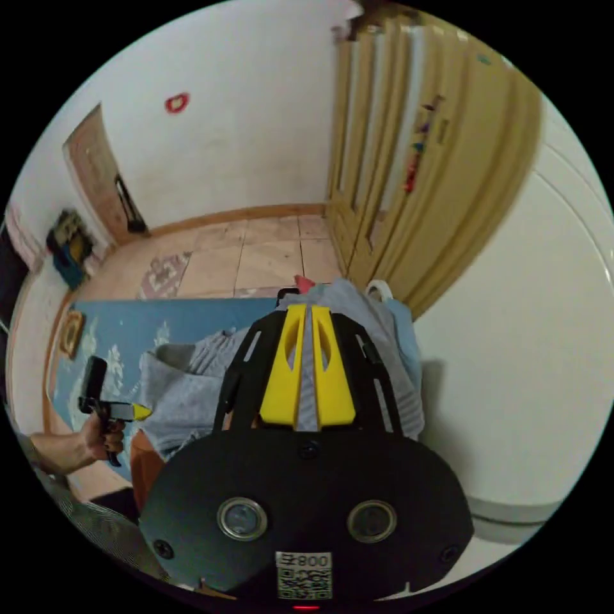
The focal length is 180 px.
Relative to the camera, pixel [337, 386] sits at a depth of 7.2 centimeters.
Relative to the camera, pixel [345, 436] sits at a depth of 4.9 centimeters.
Relative to the camera, pixel [254, 391] sits at a depth of 6.7 centimeters.
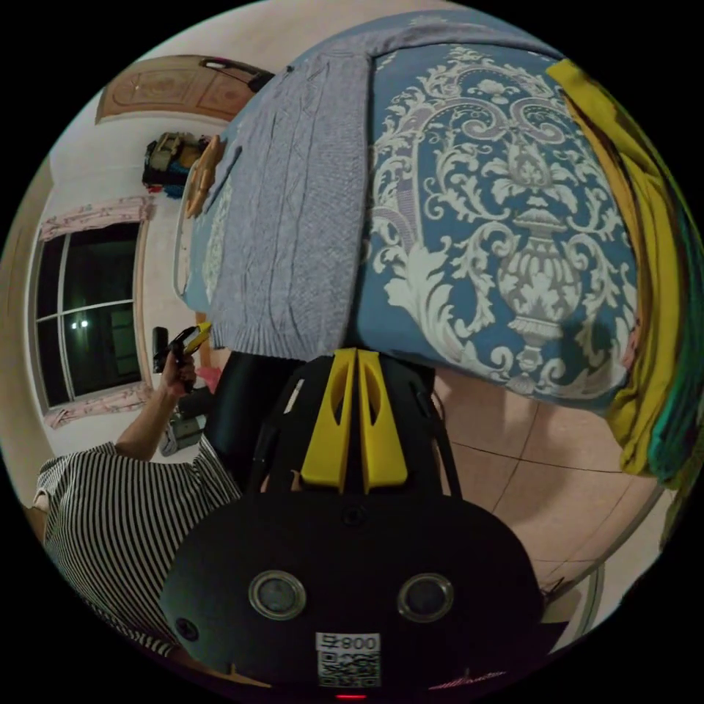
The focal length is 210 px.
Relative to the camera, pixel [439, 360] sits at a depth of 25.3 centimeters.
Relative to the camera, pixel [340, 249] sits at a depth of 27.8 centimeters.
Relative to the camera, pixel [217, 191] sits at a depth of 73.2 centimeters.
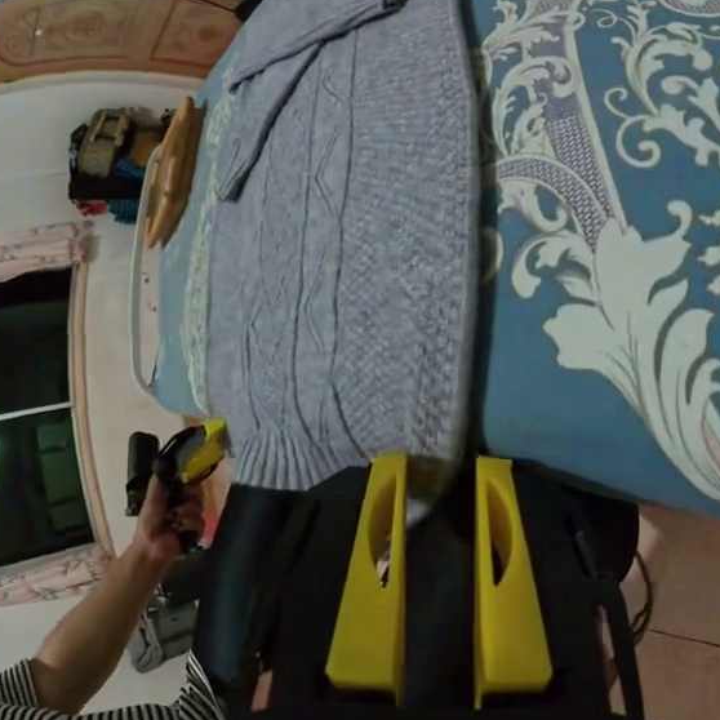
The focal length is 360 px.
Relative to the camera, pixel [663, 345] sits at a depth of 13.5 centimeters.
Relative to the camera, pixel [401, 248] sits at a depth of 27.0 centimeters.
Relative to the camera, pixel [172, 240] sits at a depth of 132.5 centimeters.
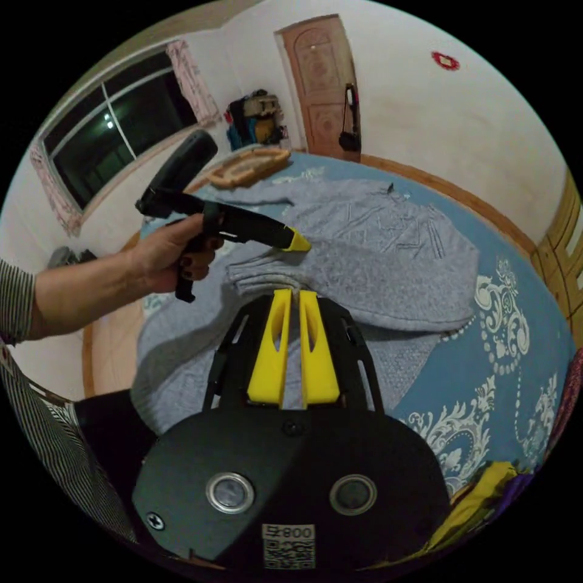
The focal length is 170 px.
Relative to the camera, pixel [264, 184] sits at a depth of 73.3 centimeters.
Relative to the camera, pixel [435, 299] sits at a depth of 28.5 centimeters.
Relative to the camera, pixel [376, 197] sits at a depth of 51.3 centimeters.
